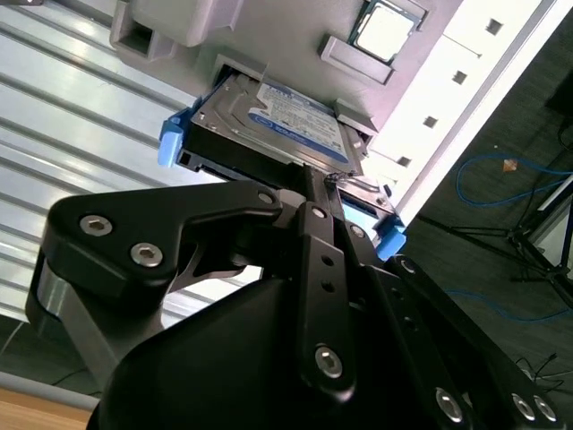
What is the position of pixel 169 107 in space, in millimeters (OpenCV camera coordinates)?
(-98, -89, 298)

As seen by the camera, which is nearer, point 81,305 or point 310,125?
point 81,305

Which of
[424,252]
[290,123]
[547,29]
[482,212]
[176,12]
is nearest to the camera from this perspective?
[176,12]

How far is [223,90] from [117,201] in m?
0.13

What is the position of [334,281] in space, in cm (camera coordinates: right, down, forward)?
(1.2, 1.7, 8.7)

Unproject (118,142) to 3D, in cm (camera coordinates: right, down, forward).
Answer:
(-14.9, -6.3, 31.5)

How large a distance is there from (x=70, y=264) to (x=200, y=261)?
3.9 centimetres

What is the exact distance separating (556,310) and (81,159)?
70.65 inches

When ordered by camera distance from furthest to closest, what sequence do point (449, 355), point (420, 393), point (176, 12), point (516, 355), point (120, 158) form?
point (516, 355) → point (120, 158) → point (176, 12) → point (449, 355) → point (420, 393)

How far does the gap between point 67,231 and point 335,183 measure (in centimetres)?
10.8

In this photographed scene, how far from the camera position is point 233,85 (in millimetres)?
213

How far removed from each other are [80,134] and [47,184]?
6.7cm

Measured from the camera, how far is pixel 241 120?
173 millimetres

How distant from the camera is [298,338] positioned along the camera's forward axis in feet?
0.22

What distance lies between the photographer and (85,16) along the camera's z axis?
0.27 m

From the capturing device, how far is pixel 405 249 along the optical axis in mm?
1333

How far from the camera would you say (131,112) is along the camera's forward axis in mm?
301

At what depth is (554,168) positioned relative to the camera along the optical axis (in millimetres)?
1150

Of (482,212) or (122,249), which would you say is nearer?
(122,249)

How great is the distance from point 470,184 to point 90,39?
1.20 metres

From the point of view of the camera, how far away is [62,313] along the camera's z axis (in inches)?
3.01

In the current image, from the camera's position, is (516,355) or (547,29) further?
(516,355)

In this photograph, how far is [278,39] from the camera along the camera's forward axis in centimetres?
26.3
